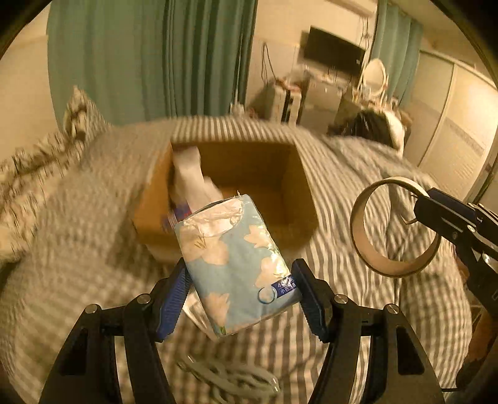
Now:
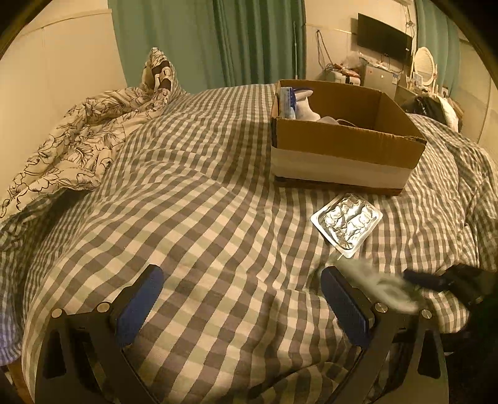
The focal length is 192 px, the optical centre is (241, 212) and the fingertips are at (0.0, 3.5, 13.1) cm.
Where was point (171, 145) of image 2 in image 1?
[75, 221]
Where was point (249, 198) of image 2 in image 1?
[131, 285]
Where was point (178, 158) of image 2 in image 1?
[79, 239]
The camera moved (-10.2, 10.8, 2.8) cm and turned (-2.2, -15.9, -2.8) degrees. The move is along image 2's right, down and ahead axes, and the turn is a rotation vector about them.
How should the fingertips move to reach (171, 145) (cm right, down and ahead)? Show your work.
In image 1: (75, 221)
Lens distortion: too large to triangulate
Estimated depth ≈ 29.5 cm
Right of the camera ≈ -11.8 cm
Down from the camera ≈ -11.4 cm
Offset = (right, down, depth) - fingertips = (-11.8, -11.4, 29.5) - (0.0, 3.5, 13.1) = (-11.8, -14.9, 16.4) cm
If I closed now, would that point be between the fingertips? no
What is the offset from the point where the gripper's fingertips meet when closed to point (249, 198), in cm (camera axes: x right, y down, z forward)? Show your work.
In image 1: (131, 285)
Lens distortion: too large to triangulate
Estimated depth ≈ 24.5 cm
Right of the camera = (x - centre x) × depth / focal length = (249 - 241) × 24.5 / 192 = 1.0 cm
Down from the camera = (y - centre y) × depth / focal length = (198 - 212) × 24.5 / 192 = -1.8 cm
Offset = (right, down, depth) - fingertips = (1.0, -1.8, 24.5) - (0.0, 3.5, 13.1) = (1.0, -5.3, 11.4) cm
If I closed now, would that point be between the fingertips? no
